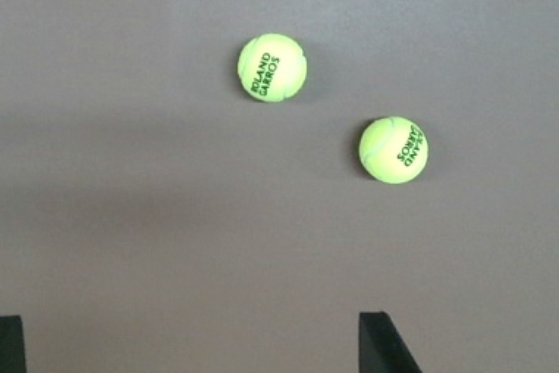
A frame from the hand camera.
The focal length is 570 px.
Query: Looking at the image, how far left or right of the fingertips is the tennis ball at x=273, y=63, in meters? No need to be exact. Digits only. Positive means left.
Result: -0.06
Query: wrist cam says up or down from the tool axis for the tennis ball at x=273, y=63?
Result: up
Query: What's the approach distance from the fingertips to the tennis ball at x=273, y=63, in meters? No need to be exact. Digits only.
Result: 0.39
